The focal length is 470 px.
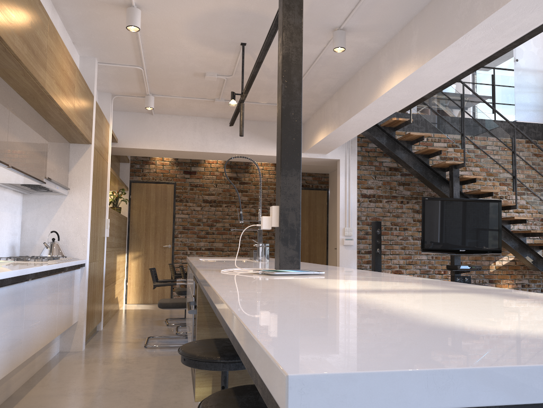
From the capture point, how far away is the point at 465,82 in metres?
7.76

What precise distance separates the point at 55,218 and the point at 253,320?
4.34m

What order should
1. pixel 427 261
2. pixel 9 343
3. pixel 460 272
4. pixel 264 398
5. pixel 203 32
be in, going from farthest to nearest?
pixel 427 261 → pixel 460 272 → pixel 203 32 → pixel 9 343 → pixel 264 398

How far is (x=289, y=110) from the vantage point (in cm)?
218

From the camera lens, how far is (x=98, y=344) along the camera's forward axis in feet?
15.7

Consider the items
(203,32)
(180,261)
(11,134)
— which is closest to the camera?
(11,134)

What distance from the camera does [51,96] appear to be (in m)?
3.15

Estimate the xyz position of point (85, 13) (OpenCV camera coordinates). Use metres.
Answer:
(-1.50, -1.59, 3.79)

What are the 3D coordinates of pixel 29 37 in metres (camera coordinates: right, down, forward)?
(-1.37, -0.98, 2.66)

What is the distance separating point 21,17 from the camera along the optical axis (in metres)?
2.51

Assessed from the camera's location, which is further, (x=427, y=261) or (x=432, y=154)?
(x=427, y=261)

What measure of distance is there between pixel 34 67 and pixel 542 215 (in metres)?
7.78

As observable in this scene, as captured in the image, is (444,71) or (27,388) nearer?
(27,388)

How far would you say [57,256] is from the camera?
13.9 ft

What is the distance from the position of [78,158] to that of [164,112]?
2204 mm

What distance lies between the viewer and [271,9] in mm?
3680

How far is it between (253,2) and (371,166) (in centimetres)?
413

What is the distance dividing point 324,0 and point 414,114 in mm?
4341

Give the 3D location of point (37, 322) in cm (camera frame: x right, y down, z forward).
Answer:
(-157, 74, 316)

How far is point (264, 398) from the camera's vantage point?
53 cm

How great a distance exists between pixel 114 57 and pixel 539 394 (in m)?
4.90

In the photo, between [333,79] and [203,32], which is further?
[333,79]

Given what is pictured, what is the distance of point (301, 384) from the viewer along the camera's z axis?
394mm
